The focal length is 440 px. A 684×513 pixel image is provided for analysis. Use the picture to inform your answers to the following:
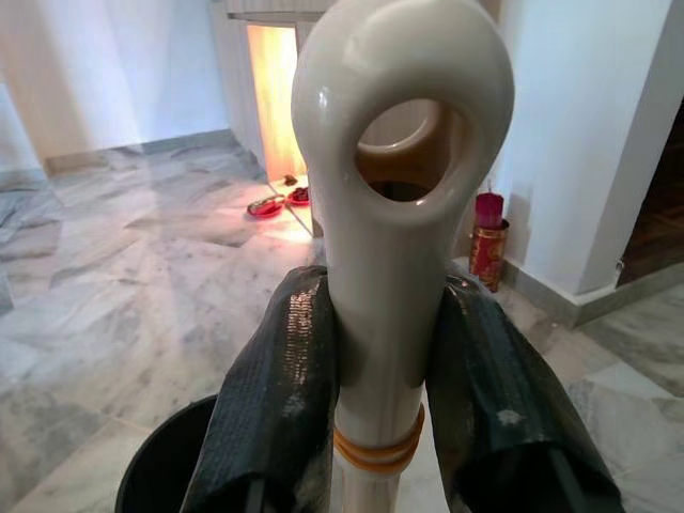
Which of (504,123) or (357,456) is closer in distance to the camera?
(504,123)

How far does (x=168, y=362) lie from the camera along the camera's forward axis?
1165 millimetres

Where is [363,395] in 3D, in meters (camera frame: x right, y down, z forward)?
(0.004, 0.028, 0.088)

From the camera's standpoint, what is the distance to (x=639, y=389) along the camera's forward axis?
101.1cm

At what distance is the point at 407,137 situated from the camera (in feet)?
0.22

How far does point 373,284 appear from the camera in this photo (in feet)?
0.23

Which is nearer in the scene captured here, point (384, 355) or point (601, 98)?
point (384, 355)

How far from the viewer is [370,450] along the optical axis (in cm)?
10.2

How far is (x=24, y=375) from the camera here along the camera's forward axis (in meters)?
1.15

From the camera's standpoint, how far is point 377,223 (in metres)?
0.06

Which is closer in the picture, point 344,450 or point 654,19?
point 344,450

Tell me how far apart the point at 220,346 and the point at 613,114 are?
1.12 metres

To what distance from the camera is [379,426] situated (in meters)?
0.10

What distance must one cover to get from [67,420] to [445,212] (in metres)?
1.23

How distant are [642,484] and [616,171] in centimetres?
64.7

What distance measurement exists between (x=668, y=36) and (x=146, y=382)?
1379mm

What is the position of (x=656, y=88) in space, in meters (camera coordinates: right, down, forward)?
(0.638, -0.338, 0.888)

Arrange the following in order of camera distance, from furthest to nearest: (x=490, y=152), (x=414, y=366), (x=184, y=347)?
(x=184, y=347)
(x=414, y=366)
(x=490, y=152)

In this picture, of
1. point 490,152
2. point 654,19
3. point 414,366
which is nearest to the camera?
point 490,152

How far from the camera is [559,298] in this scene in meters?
1.20

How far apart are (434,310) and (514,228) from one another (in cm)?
132.7

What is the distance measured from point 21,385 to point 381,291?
54.37 inches

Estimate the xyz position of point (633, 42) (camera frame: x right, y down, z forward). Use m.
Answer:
(0.593, -0.434, 0.894)
